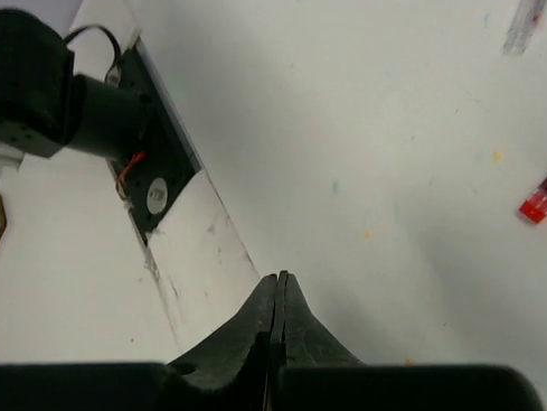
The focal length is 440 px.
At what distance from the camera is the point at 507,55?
0.186 m

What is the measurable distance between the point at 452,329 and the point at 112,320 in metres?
0.308

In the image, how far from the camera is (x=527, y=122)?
6.88 inches

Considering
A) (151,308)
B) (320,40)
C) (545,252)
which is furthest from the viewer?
(151,308)

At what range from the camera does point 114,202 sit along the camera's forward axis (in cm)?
42.7

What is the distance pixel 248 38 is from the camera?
1.042ft

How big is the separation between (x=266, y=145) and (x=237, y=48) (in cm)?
8.7

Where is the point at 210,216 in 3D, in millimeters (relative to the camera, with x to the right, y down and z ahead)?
(-44, 8, 313)

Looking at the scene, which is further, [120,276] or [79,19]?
[79,19]

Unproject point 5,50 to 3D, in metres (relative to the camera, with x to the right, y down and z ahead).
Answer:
(-0.174, -0.100, 0.299)

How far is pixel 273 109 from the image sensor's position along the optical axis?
0.940ft

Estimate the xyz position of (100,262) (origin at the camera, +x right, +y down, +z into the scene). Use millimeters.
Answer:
(-165, 55, 428)

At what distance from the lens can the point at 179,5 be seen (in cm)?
39.9

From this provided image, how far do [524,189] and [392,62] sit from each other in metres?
0.096

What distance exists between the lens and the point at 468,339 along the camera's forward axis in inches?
6.92

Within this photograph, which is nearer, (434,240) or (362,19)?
(434,240)

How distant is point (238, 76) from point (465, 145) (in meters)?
0.179

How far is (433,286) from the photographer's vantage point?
0.625 ft

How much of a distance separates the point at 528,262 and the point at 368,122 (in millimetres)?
105

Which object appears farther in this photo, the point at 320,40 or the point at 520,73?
the point at 320,40

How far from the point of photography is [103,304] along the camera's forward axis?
410mm

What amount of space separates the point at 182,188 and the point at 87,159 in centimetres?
20.3

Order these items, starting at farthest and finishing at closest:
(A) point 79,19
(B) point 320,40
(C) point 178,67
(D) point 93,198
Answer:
(A) point 79,19, (D) point 93,198, (C) point 178,67, (B) point 320,40
